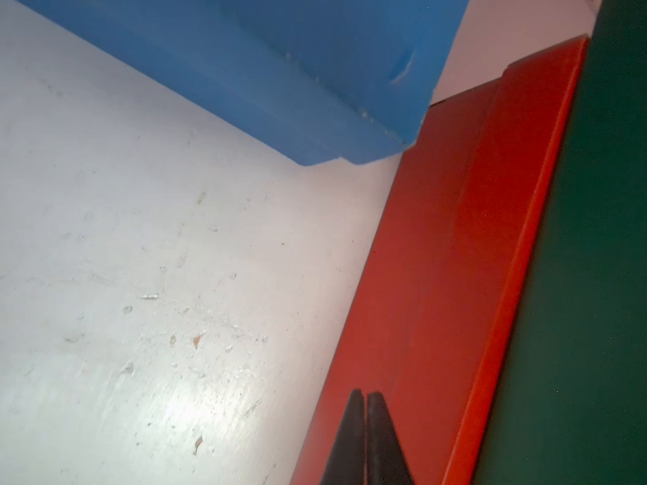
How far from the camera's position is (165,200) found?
175 millimetres

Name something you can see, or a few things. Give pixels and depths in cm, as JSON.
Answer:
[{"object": "red shoebox", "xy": [450, 255], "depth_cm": 14.1}, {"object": "blue shoebox", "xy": [304, 71], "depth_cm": 7.7}]

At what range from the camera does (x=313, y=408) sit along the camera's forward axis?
0.22 meters

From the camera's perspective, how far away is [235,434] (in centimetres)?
20.4

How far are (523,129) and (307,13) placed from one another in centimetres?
10.5

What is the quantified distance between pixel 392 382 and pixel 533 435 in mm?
69

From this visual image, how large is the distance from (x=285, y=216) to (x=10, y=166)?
0.13m

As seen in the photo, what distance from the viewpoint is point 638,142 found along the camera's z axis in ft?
0.28

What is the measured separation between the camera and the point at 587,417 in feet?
0.27

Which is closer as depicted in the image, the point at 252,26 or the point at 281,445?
the point at 252,26

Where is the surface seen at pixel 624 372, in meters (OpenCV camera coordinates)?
(0.088, 0.035, 0.076)

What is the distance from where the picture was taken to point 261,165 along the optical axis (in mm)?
189

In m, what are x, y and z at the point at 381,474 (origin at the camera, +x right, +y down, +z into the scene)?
(0.013, 0.046, 0.062)

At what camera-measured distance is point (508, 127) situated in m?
0.13

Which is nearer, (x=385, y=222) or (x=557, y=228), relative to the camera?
(x=557, y=228)

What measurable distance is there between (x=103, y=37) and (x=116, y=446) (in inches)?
7.67

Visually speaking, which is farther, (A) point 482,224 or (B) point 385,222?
(B) point 385,222

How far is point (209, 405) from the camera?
0.643ft
